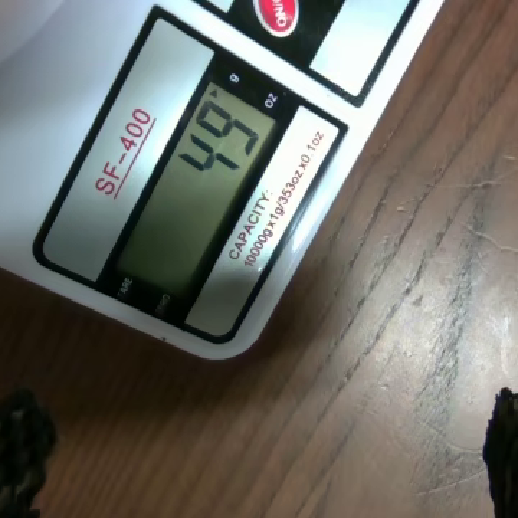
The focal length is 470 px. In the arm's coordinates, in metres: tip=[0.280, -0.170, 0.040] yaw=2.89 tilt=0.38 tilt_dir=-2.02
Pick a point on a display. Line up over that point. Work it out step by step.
Display: at (206, 182)
Spot straight below the gripper: (257, 352)
Gap right in the picture ≈ -0.014 m
Gap up in the picture ≈ 0.051 m
Picture right, in the arm's axes = (cos(yaw), sin(yaw)) = (cos(2.89), sin(2.89)) = (-0.969, 0.249)
Picture up, in the arm's axes = (-sin(yaw), cos(yaw)) = (-0.249, -0.969)
Move = gap right × picture right + gap up × picture up = -0.014 × (-0.969, 0.249) + 0.051 × (-0.249, -0.969) = (0.001, -0.053) m
New position = tip + move = (0.280, -0.170) + (0.001, -0.053) = (0.281, -0.223) m
Distance to move = √(0.001² + (-0.053)²) = 0.053 m
Lined up to begin with (within 0.02 m)? 0.053 ≥ 0.02, so no
